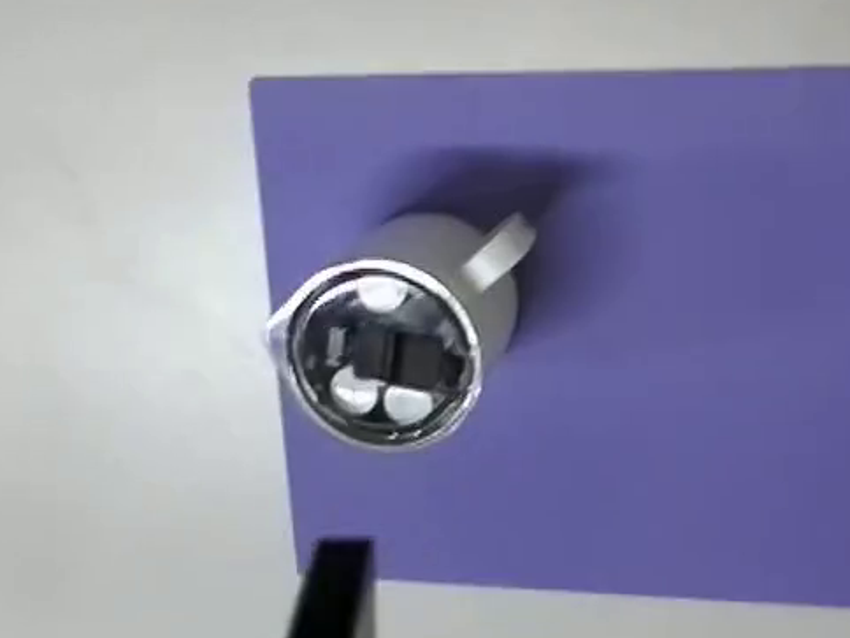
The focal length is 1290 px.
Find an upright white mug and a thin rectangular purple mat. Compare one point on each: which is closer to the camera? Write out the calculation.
Upright white mug: at (406, 336), depth ≈ 53.7 cm
Thin rectangular purple mat: at (710, 368), depth ≈ 61.2 cm
Comparison: 53.7 < 61.2
Closer: upright white mug
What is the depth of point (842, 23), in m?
0.548
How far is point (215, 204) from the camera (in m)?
0.628
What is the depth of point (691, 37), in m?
0.560
